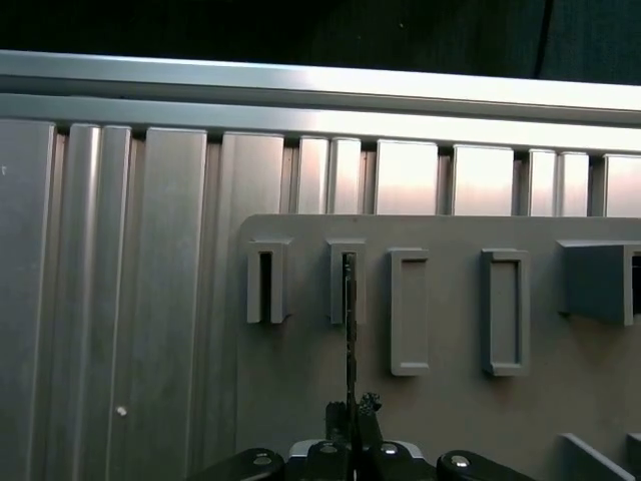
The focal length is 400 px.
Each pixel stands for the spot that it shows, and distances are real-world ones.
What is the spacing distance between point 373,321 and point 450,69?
101.0 cm

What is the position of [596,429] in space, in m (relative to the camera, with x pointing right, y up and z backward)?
(0.138, -0.091, -0.195)

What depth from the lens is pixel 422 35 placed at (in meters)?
1.02

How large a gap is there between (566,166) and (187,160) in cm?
19.4

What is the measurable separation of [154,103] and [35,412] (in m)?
0.17

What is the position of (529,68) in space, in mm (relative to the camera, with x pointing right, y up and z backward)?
(548, 462, -1024)

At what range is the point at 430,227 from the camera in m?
0.20

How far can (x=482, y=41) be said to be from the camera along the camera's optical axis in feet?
3.36

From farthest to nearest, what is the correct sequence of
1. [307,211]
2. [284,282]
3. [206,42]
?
[206,42] > [307,211] > [284,282]

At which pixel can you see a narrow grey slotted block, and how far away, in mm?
(338, 291), 188 mm

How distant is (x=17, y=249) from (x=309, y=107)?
16.5 cm

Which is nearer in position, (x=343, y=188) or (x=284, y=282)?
(x=284, y=282)

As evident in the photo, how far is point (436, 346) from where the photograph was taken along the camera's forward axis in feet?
0.64

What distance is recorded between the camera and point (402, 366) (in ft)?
0.60

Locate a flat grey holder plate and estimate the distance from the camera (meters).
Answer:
(301, 392), 0.194 meters

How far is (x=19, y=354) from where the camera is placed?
197 mm

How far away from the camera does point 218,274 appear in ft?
0.66

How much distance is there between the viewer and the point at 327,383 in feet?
0.64

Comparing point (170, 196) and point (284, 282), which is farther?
point (170, 196)
